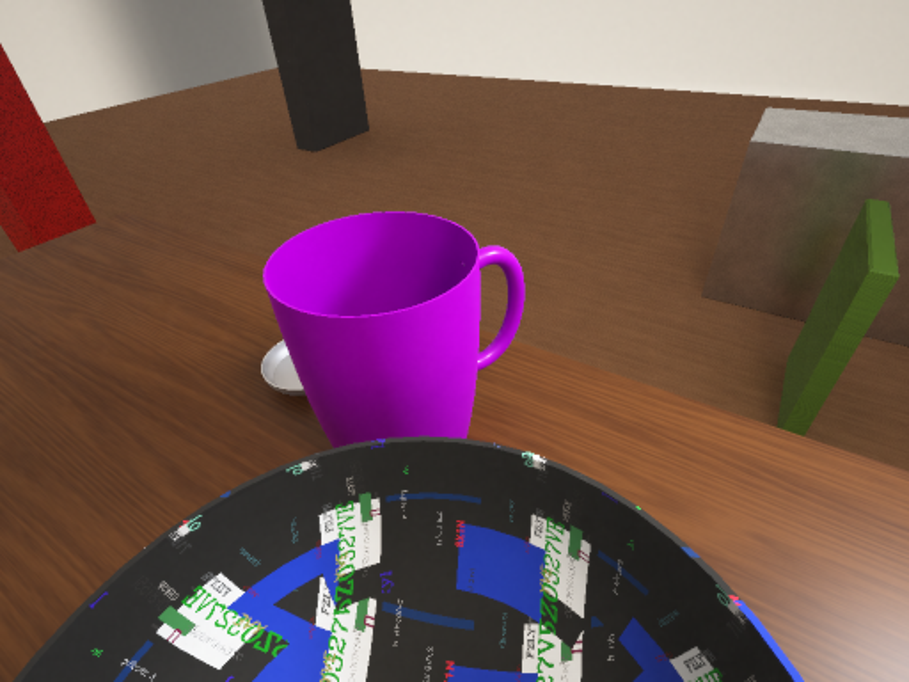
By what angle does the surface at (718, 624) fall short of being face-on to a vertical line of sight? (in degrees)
86°.
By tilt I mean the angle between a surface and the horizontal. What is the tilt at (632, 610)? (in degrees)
68°.
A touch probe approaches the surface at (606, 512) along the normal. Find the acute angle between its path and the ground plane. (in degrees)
2°.
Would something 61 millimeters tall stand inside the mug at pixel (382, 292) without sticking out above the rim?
Yes.
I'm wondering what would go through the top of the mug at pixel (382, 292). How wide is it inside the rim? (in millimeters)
96 millimeters.
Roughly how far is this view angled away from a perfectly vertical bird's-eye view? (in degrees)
52°.
